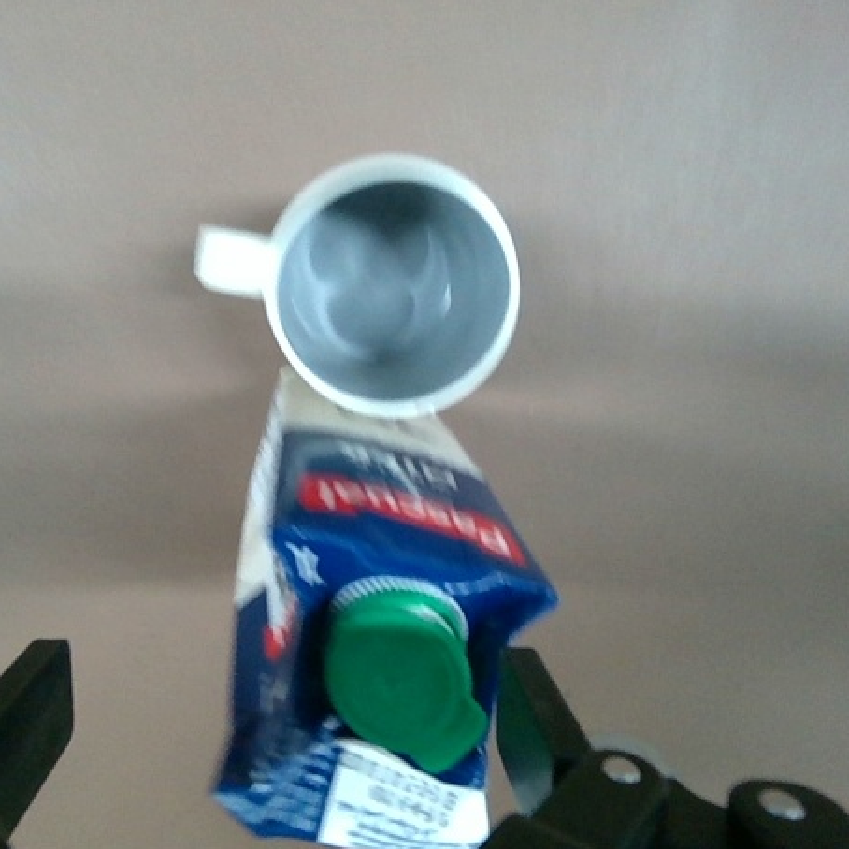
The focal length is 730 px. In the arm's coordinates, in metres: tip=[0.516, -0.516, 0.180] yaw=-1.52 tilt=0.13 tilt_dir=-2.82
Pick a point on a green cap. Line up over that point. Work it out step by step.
Green cap: at (397, 670)
Where the gripper would land: (285, 686)
Offset right in the picture ≈ 0.024 m
Offset up in the picture ≈ 0.008 m
Picture right, in the arm's axes = (cos(yaw), sin(yaw)) = (cos(-1.52), sin(-1.52)) = (0.051, -0.999)
Picture up, in the arm's axes = (-sin(yaw), cos(yaw)) = (0.999, 0.051)
Move = offset right × picture right + offset up × picture up = 0.024 × (0.051, -0.999) + 0.008 × (0.999, 0.051) = (0.009, -0.024) m
Target = tip + move = (0.516, -0.516) + (0.009, -0.024) = (0.525, -0.540) m
Length of the move = √(0.009² + (-0.024)²) = 0.026 m
Already lined up (within 0.02 m)? 0.026 ≥ 0.02, so no
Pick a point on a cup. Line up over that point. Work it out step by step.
Cup: at (386, 273)
Where the gripper would land: (285, 686)
Offset right in the picture ≈ 0.042 m
Offset up in the picture ≈ 0.087 m
Picture right, in the arm's axes = (cos(yaw), sin(yaw)) = (cos(-1.52), sin(-1.52)) = (0.051, -0.999)
Picture up, in the arm's axes = (-sin(yaw), cos(yaw)) = (0.999, 0.051)
Move = offset right × picture right + offset up × picture up = 0.042 × (0.051, -0.999) + 0.087 × (0.999, 0.051) = (0.089, -0.038) m
Target = tip + move = (0.516, -0.516) + (0.089, -0.038) = (0.605, -0.554) m
Length of the move = √(0.089² + (-0.038)²) = 0.097 m
Already lined up (within 0.02 m)? 0.097 ≥ 0.02, so no
